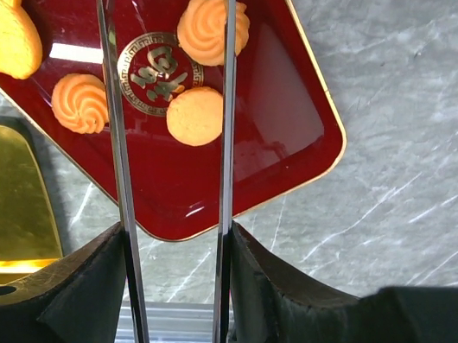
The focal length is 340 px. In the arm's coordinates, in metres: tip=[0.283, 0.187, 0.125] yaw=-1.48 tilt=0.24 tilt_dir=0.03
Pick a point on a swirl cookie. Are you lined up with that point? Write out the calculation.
Swirl cookie: pixel (79, 103)
Where the gripper would land: (180, 125)
Error right in the picture ≈ -0.063 m
Error up in the picture ≈ 0.020 m
Picture right, in the arm's axes = (cos(yaw), sin(yaw)) = (cos(-1.48), sin(-1.48)) = (0.091, -0.996)
Picture up, in the arm's axes = (-sin(yaw), cos(yaw)) = (0.996, 0.091)
Move = error right × picture right + error up × picture up = -0.063 × (0.091, -0.996) + 0.020 × (0.996, 0.091) = (0.014, 0.065) m
Target = tip + move = (0.283, 0.187) + (0.014, 0.065) = (0.297, 0.252) m
Length of the move = √(0.014² + 0.065²) = 0.066 m
Lined up (within 0.02 m)? 0.066 ≥ 0.02, so no
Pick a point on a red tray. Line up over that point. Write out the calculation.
Red tray: pixel (289, 132)
Where the gripper would land: (180, 125)
Error right in the picture ≈ 0.078 m
Error up in the picture ≈ -0.011 m
Picture right, in the arm's axes = (cos(yaw), sin(yaw)) = (cos(-1.48), sin(-1.48)) = (0.091, -0.996)
Picture up, in the arm's axes = (-sin(yaw), cos(yaw)) = (0.996, 0.091)
Move = error right × picture right + error up × picture up = 0.078 × (0.091, -0.996) + (-0.011) × (0.996, 0.091) = (-0.004, -0.079) m
Target = tip + move = (0.283, 0.187) + (-0.004, -0.079) = (0.279, 0.108) m
Length of the move = √((-0.004)² + (-0.079)²) = 0.079 m
Already lined up (within 0.02 m)? 0.079 ≥ 0.02, so no
